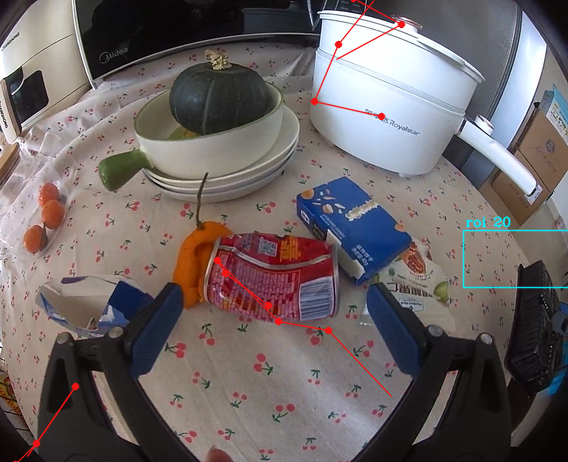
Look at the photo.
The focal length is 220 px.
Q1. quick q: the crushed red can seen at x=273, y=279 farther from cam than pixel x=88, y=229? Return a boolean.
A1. false

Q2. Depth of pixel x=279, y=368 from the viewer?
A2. 130 mm

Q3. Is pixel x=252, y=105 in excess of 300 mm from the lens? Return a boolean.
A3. false

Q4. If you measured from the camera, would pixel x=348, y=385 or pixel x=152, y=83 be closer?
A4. pixel x=348, y=385

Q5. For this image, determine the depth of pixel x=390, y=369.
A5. 122 mm

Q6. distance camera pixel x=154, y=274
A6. 164 mm

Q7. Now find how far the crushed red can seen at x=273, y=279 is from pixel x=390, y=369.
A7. 118 mm

